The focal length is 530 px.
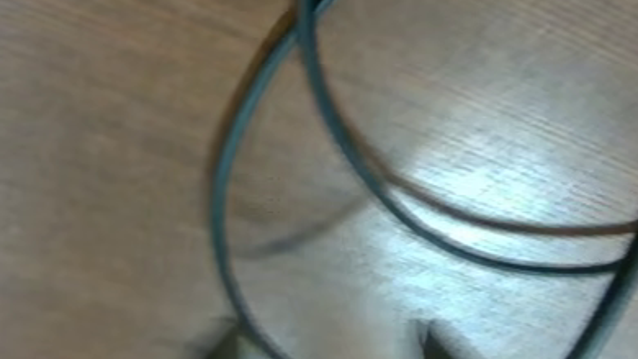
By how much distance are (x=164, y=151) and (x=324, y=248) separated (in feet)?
0.186

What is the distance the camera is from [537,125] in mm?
141

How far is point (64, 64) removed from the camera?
0.134m

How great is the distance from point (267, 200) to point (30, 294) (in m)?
0.090

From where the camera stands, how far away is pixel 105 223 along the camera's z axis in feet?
0.538

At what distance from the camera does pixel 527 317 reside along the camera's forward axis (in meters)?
0.184

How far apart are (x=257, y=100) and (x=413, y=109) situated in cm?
4.1

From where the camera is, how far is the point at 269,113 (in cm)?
14.1

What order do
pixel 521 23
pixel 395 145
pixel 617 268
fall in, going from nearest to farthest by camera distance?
pixel 521 23 < pixel 395 145 < pixel 617 268

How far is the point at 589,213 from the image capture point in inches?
6.23

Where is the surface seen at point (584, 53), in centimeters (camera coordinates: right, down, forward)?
(6.7, -3.2, 12.9)

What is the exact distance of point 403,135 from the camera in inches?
5.67

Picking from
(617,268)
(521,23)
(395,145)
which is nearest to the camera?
(521,23)

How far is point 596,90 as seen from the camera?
0.444ft

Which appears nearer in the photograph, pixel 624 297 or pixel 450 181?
pixel 450 181

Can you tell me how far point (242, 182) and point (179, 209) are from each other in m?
0.022

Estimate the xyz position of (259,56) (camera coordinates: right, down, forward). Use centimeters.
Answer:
(-1.5, -3.1, 13.2)

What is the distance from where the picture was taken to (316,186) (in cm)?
15.4

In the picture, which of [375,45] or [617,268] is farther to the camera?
[617,268]

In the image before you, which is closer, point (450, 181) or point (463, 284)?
point (450, 181)

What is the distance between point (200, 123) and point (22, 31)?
48mm

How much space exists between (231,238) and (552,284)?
106 millimetres

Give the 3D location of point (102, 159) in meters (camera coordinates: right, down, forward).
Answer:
(-0.061, -0.006, 0.151)
